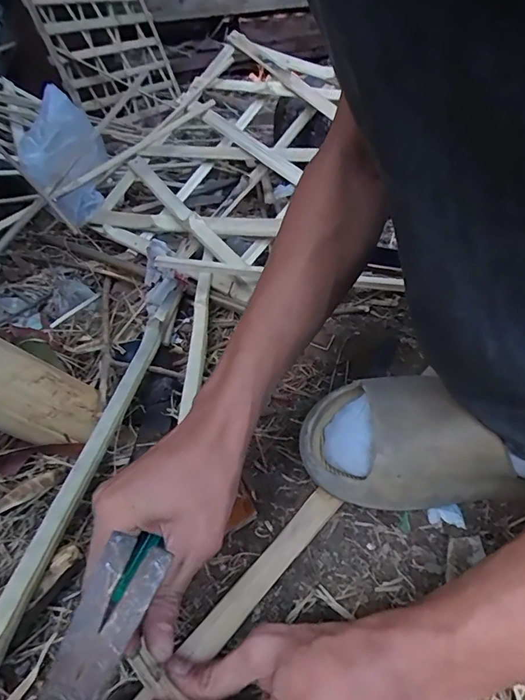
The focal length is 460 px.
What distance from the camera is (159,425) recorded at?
0.47 metres

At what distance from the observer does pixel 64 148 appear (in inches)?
28.65

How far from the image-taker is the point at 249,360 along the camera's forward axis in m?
0.31

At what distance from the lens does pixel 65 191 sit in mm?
705

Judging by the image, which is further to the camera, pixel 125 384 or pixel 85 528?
pixel 125 384

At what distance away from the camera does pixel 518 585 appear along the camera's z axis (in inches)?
8.50

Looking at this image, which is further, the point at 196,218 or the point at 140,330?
the point at 196,218

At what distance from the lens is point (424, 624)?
0.24 metres

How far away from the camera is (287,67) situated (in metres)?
0.84

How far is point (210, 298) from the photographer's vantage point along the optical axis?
2.079 feet

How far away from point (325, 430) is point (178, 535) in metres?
0.16

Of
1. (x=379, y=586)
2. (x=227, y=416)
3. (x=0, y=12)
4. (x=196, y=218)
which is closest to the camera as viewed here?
(x=227, y=416)

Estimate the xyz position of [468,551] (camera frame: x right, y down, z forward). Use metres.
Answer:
(0.158, 0.154, 0.351)

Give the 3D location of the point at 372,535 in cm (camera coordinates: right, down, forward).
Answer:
(8.6, 14.4, 35.8)

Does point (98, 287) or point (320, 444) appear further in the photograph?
point (98, 287)

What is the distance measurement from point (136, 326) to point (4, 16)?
157.8 centimetres

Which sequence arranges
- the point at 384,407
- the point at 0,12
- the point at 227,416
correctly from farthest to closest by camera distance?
the point at 0,12
the point at 384,407
the point at 227,416

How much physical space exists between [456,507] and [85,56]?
4.360 feet

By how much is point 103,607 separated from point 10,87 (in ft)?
3.88

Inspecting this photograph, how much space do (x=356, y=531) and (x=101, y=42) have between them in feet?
4.55

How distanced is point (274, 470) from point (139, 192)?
0.79 meters

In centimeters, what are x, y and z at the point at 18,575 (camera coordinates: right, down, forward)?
(-16.4, 15.1, 30.8)

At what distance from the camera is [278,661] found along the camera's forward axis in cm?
24.7
